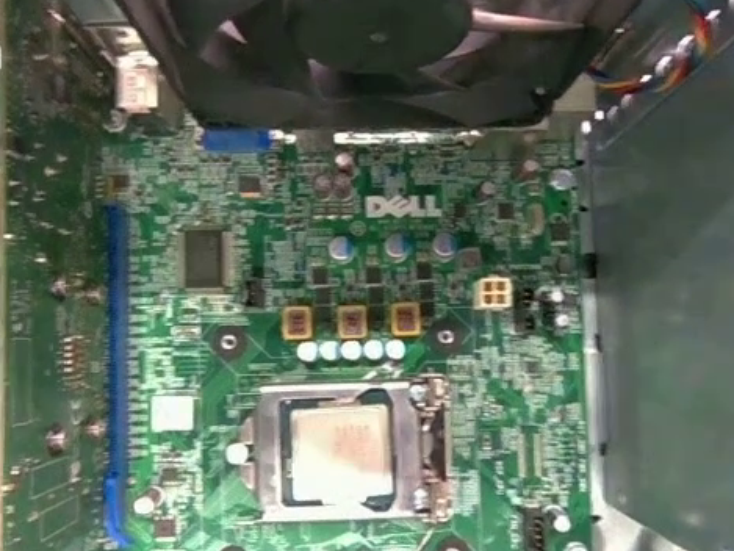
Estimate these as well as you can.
The distance between the camera and the black fan seen at (381, 14) comes out to 12.0cm.
The distance between the lens and the cpu seen at (335, 456) is 20.4cm.
A straight line from the green motherboard seen at (471, 456) to the cpu seen at (335, 456) would be 4.8cm long.
Seen from the camera, the green motherboard seen at (471, 456) lies at a depth of 21.1cm.
From the viewpoint of this photo, pixel (28, 323) is 15.3cm away.
From the lens, pixel (212, 171) is about 22.1cm away.
The distance between the lens and pixel (370, 10) is 11.8cm.
A string stretched from pixel (100, 152) to the black fan seen at (381, 14) would measure 12.3cm.
